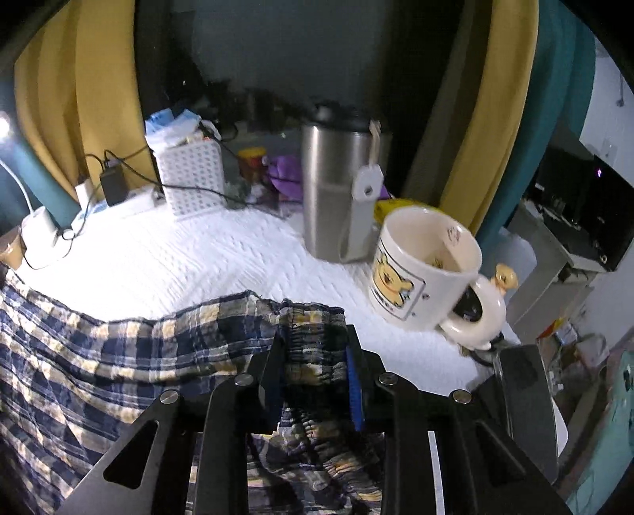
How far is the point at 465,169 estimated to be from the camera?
0.416 meters

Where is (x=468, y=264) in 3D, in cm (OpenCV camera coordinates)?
(14.5, -0.6, 19.8)

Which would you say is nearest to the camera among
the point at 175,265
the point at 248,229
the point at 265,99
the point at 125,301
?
the point at 125,301

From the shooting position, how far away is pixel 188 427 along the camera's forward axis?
0.196 feet

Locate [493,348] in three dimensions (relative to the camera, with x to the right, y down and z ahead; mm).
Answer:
(171, 73, 180)

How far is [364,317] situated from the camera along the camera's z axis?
0.761ft

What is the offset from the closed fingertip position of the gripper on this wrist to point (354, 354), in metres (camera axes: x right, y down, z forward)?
(0.015, -0.003, -0.035)

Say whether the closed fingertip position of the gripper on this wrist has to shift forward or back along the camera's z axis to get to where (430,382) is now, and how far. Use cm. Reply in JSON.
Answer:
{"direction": "forward", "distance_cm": 5.4}

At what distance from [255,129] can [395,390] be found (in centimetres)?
47.1

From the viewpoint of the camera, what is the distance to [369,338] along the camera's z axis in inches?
8.47

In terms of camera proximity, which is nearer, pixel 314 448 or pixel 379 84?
pixel 314 448

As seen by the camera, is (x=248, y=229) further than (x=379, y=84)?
No

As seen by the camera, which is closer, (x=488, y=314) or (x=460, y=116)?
(x=488, y=314)

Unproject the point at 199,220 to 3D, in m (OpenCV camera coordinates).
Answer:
(-0.172, -0.076, 0.333)

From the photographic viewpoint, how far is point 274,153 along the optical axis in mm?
409

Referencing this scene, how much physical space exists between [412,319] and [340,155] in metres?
0.158

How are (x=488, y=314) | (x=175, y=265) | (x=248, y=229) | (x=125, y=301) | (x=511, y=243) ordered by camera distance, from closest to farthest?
1. (x=488, y=314)
2. (x=125, y=301)
3. (x=175, y=265)
4. (x=248, y=229)
5. (x=511, y=243)

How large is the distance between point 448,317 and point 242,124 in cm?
44.8

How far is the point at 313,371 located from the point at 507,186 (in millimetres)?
647

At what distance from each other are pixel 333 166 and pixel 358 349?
0.159 m

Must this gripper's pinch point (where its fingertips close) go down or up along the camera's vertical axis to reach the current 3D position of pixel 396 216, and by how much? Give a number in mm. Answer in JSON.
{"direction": "up", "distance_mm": 89}

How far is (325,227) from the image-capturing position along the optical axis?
0.250 meters

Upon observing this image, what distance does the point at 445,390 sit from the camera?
176 mm

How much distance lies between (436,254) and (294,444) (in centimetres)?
23.5

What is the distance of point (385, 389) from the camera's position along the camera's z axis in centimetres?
7.2

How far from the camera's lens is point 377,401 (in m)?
0.073

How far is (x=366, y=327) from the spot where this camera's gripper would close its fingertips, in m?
0.108
